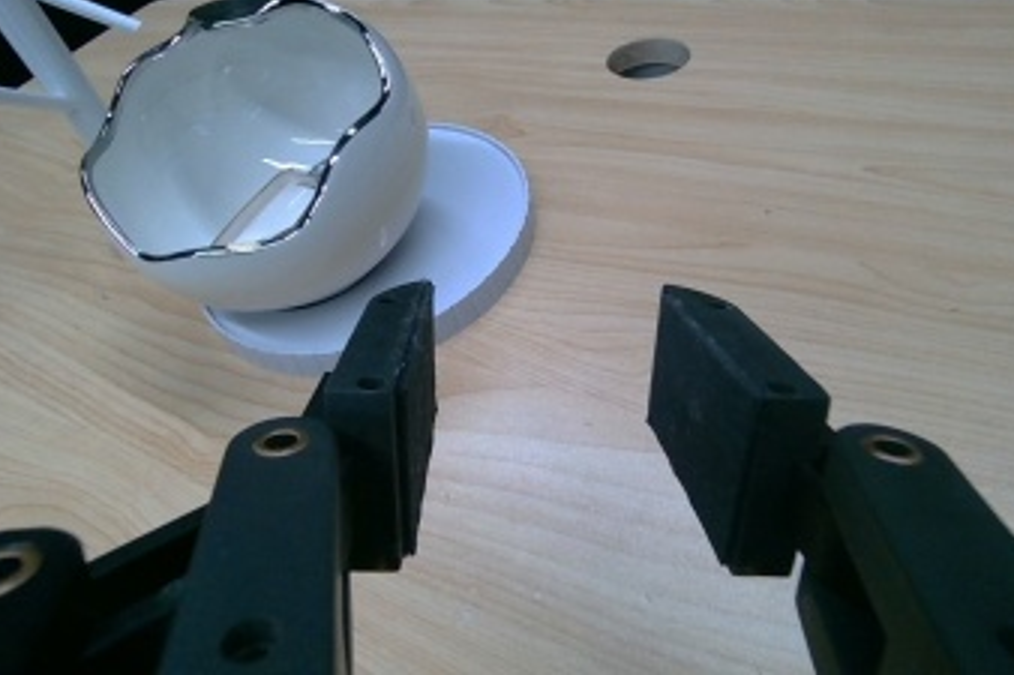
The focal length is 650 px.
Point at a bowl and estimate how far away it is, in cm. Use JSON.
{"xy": [256, 157], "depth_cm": 31.4}
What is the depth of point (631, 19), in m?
0.436
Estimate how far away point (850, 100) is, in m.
0.332
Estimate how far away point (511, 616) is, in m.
0.197
